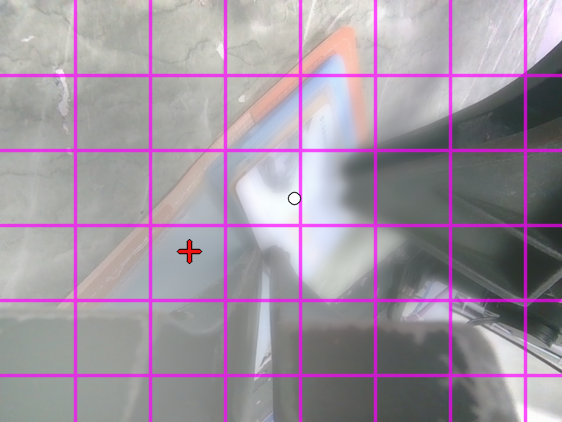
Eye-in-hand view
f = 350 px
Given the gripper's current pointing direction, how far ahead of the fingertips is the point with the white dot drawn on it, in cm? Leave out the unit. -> 2.3
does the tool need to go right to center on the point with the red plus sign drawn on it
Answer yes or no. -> no
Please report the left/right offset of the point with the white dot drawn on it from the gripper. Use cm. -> 0.5 to the right
